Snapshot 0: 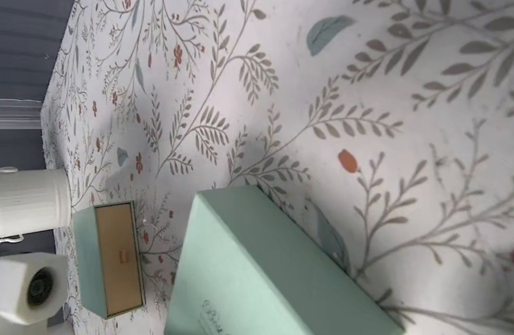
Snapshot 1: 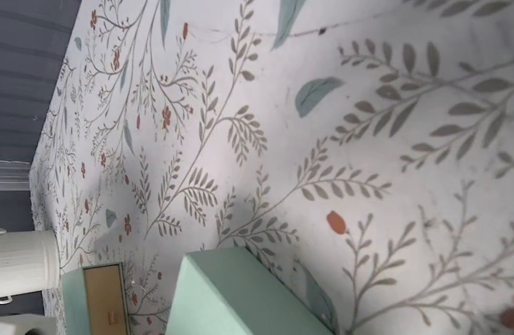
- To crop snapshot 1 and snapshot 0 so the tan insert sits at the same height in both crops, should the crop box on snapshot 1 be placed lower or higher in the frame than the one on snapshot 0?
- Lower
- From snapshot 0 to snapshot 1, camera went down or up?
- Up
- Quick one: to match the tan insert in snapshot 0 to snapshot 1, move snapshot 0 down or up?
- Down
